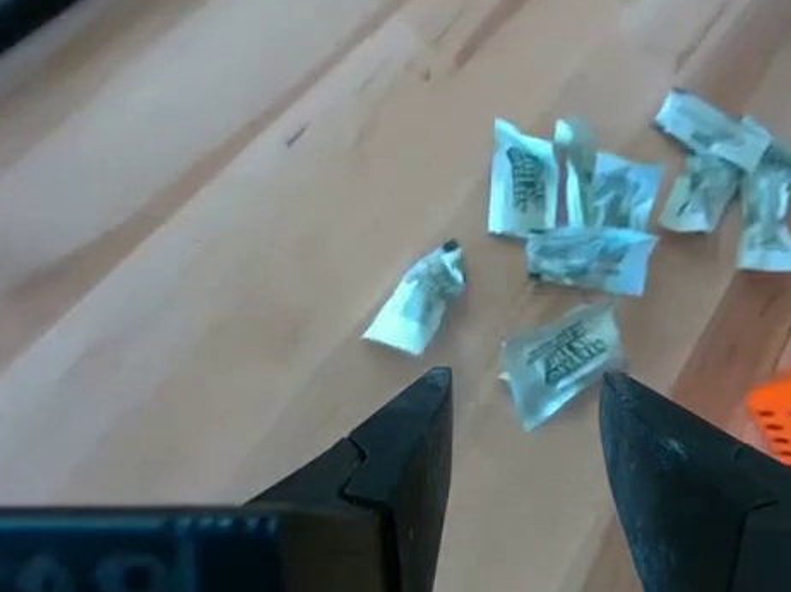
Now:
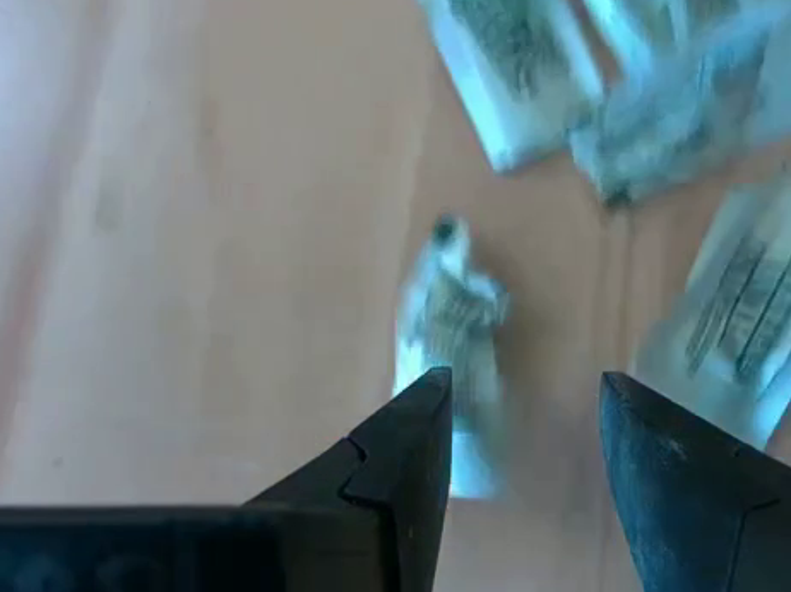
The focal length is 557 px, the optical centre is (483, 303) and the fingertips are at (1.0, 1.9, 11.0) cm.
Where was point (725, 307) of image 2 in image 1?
[557, 344]
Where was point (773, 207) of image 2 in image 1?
[598, 316]
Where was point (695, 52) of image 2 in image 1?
[599, 234]
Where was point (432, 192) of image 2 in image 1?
[454, 226]
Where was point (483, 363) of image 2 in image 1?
[438, 308]
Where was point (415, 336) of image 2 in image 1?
[414, 278]
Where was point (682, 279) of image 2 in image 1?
[545, 323]
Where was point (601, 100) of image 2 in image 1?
[551, 229]
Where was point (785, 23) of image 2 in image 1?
[637, 245]
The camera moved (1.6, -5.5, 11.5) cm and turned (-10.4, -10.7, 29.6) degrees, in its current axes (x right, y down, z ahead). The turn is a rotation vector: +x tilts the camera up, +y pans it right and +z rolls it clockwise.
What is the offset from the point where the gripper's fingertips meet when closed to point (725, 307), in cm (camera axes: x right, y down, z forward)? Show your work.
Match in image 1: (557, 344)
Lens distortion: small
Corrected for the turn = (557, 344) rotated by (10.4, 10.7, -29.6) degrees = (649, 175)
Disparity in y = 175 − 307 = -132 px
Pixels from centre = 175 − 303 = -128 px
Depth = (focal length × move down − pixels from centre × move ahead) ÷ disparity = (557 × (-5.5) − (-128) × 11.5) ÷ (-132) = (-3063.5 − (-1472)) ÷ (-132) = -1591.5 ÷ (-132) = 12.1 cm
Right of the camera = (x − centre x) × depth ÷ focal length = (725 − 483) × 12.1 ÷ 557 = 5.3 cm
Down from the camera = (y − centre y) × depth ÷ focal length = (307 − 303) × 12.1 ÷ 557 = 0.1 cm
Offset = (right, down, depth) − fingertips = (5.3, 0.1, 12.1) − (1.0, 1.9, 11.0) = (4.3, -1.8, 1.1) cm
Would the fingertips close on that exact spot? no
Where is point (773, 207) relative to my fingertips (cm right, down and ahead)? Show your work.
Match in image 1: (598, 316)
Lens distortion: small
Corrected for the turn = (598, 316) rotated by (10.4, 10.7, -29.6) degrees = (675, 125)
Disparity in x = 675 − 773 = -98 px
Pixels from centre = 675 − 483 = 192 px
Depth = (focal length × move right − pixels from centre × move ahead) ÷ disparity = (557 × 1.6 − 192 × 11.5) ÷ (-98) = (891.2 − 2208) ÷ (-98) = -1316.8 ÷ (-98) = 13.4 cm
Right of the camera = (x − centre x) × depth ÷ focal length = (773 − 483) × 13.4 ÷ 557 = 7.0 cm
Down from the camera = (y − centre y) × depth ÷ focal length = (207 − 303) × 13.4 ÷ 557 = -2.3 cm
Offset = (right, down, depth) − fingertips = (7.0, -2.3, 13.4) − (1.0, 1.9, 11.0) = (6.0, -4.2, 2.4) cm
Would the fingertips close on that exact spot? no
